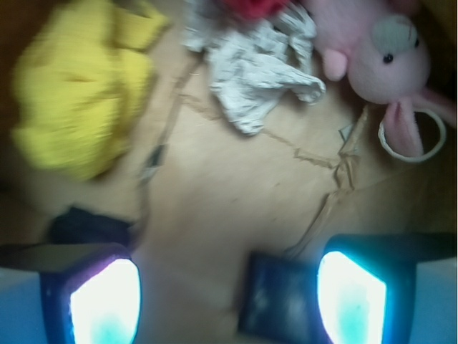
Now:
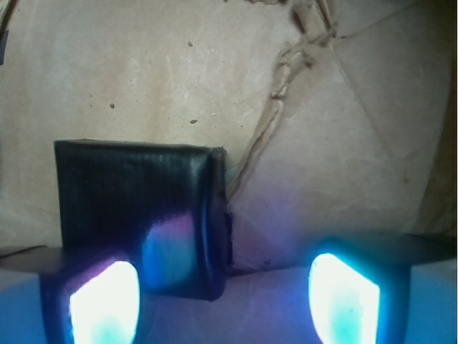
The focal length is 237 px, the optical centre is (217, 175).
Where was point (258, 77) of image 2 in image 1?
[313, 204]
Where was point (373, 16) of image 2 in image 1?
[375, 180]
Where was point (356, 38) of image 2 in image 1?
[363, 190]
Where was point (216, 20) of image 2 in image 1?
[295, 173]
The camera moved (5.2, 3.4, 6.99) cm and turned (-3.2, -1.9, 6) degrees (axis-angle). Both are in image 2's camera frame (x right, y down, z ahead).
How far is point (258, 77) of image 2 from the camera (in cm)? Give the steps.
In image 1: (313, 204)
Lens distortion: small
Without the rotation = (313, 204) rotated by (3.2, 1.9, -6) degrees = (324, 180)
Shift in y = 180 − 77 = 103 px
Pixels from centre = 180 − 175 = 5 px
Depth = (focal length × move down − pixels from centre × move ahead) ÷ shift = (237 × 3.4 − 5 × 6.99) ÷ 103 = (805.8 − 34.95) ÷ 103 = 770.85 ÷ 103 = 7.5 cm
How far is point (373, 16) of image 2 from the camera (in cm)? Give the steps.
In image 1: (375, 180)
Lens distortion: too large to triangulate
Depth ≈ 6.6 cm
